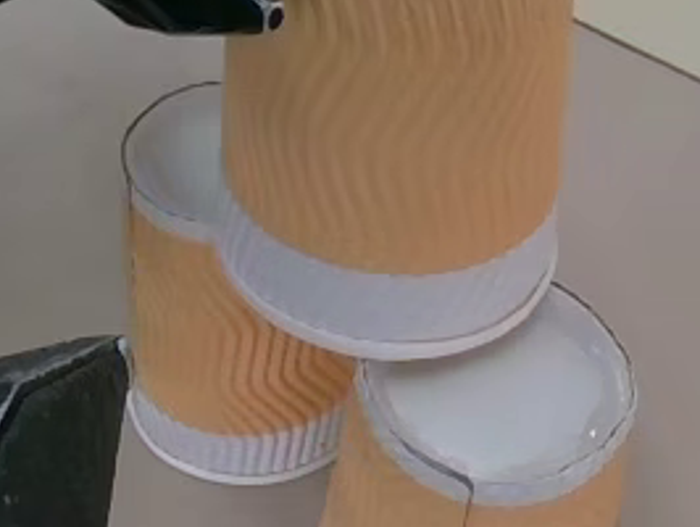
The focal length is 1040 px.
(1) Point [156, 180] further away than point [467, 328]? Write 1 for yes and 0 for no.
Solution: 1
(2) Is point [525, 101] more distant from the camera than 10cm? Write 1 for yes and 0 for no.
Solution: 1
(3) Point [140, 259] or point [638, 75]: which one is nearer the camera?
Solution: Pretty sure it's point [140, 259].
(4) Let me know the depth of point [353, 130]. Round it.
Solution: The depth is 17cm.
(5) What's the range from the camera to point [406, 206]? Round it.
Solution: The camera is 18cm from point [406, 206].
